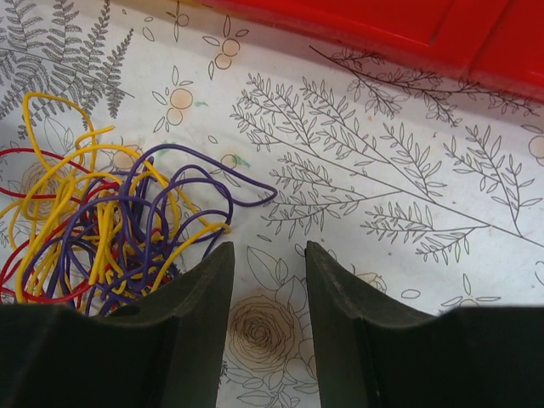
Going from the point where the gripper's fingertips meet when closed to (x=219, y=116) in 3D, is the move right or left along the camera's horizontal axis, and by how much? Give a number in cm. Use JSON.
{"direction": "left", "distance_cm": 2.6}

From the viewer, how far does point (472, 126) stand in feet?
0.48

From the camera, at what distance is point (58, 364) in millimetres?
35

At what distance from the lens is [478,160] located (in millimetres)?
147

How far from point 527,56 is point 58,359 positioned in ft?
0.48

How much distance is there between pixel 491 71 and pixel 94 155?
7.53 inches

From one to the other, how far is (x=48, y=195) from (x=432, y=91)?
0.680ft

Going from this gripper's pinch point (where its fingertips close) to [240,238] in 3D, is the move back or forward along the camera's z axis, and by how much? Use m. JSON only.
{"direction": "forward", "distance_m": 0.020}

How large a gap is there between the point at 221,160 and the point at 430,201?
0.336ft

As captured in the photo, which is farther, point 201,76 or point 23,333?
point 201,76

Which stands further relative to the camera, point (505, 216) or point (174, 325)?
point (505, 216)

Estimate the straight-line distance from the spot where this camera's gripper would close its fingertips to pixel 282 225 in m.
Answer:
0.02

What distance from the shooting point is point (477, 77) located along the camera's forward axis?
0.12 m

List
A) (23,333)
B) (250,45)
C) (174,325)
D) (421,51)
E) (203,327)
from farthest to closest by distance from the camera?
(250,45) > (421,51) > (203,327) > (174,325) > (23,333)

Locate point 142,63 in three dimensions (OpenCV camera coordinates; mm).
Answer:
(-71, -78, 180)

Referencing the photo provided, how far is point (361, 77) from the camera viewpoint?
0.16 metres

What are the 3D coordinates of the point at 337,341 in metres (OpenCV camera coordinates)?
(0.015, 0.031, 0.078)

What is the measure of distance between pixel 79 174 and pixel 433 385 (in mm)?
201

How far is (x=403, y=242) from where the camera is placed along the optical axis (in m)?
0.15

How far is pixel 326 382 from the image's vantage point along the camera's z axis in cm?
9.5

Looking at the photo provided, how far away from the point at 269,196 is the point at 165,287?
8.3 cm

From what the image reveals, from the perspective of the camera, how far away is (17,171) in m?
0.20

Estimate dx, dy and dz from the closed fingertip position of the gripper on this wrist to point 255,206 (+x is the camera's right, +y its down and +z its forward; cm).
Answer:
(-0.7, -1.9, 1.9)

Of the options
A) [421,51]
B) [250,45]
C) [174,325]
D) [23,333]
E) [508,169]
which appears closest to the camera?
[23,333]

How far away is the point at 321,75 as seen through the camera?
16.1 cm

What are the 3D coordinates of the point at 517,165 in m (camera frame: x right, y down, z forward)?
(0.107, -0.018, 0.144)

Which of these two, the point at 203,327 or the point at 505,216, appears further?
the point at 505,216
